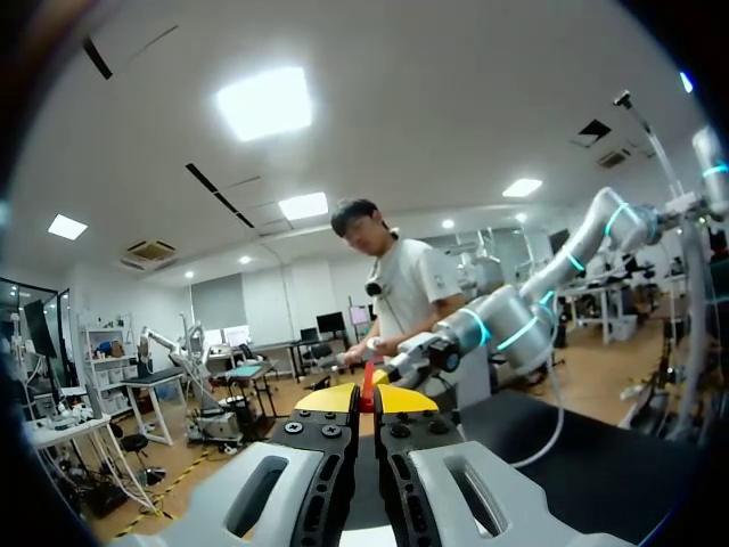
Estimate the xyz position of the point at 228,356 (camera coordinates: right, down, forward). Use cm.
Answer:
(-300.9, 157.8, 431.7)

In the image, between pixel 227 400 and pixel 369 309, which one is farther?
pixel 369 309

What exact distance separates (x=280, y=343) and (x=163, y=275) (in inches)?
113.16

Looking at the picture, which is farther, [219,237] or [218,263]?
[218,263]

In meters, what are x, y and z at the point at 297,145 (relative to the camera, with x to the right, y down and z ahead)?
(-0.637, -1.202, 1.813)

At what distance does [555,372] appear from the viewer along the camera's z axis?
196.1 centimetres

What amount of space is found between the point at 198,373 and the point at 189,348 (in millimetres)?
327

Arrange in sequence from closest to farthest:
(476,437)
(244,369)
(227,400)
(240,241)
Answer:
(476,437)
(244,369)
(227,400)
(240,241)

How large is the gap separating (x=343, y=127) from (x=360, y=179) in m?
0.986

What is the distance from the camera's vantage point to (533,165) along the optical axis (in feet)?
9.016

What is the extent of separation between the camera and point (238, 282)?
4896 mm

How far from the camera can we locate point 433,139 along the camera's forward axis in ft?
6.911

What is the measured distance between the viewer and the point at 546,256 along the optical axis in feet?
16.434

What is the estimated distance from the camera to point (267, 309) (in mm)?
4813

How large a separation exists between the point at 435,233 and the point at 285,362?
426.1cm

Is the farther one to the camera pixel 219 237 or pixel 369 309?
pixel 369 309

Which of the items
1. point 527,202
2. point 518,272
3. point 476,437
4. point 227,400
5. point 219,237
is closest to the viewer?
point 476,437

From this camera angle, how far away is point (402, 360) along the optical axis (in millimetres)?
397

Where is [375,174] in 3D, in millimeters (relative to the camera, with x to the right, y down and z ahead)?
(60, -1269, 2670)

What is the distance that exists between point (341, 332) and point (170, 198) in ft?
12.140

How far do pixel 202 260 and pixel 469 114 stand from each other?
4.437 meters

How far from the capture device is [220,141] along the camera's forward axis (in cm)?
140.2

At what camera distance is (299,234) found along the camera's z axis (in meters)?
3.765
